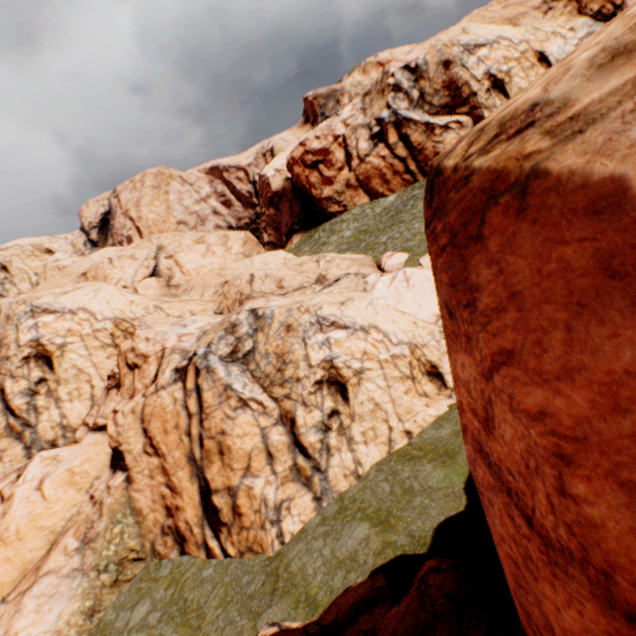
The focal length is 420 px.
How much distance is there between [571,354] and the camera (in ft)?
5.69

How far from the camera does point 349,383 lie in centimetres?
1628

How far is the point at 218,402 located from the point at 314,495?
510 centimetres

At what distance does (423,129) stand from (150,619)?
5120 cm

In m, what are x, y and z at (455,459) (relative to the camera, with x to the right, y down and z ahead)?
(4.61, 4.73, 13.78)

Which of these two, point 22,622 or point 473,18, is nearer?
point 22,622

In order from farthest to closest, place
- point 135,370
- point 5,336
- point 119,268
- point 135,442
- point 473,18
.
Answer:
point 473,18 > point 119,268 > point 5,336 > point 135,370 > point 135,442

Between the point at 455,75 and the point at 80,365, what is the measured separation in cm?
4947

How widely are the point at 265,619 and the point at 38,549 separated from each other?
12873 mm

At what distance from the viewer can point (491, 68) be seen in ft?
160

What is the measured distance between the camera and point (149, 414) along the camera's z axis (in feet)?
60.4

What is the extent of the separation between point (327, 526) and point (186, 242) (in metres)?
44.5

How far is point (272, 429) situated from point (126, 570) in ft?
29.3

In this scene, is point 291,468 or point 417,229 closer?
point 291,468

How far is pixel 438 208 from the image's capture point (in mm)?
2673

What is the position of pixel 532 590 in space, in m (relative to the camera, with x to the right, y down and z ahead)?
(1.61, 2.04, 3.05)

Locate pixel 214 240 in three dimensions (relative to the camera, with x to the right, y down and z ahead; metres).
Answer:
(-12.54, -9.39, 51.66)

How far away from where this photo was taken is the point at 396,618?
29.3 feet

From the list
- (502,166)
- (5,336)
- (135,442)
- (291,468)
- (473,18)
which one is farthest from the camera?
(473,18)

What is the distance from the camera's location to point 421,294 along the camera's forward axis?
75.0 feet

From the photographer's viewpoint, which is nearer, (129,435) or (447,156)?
(447,156)

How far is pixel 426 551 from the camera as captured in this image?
10981 millimetres

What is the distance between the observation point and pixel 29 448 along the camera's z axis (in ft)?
98.8
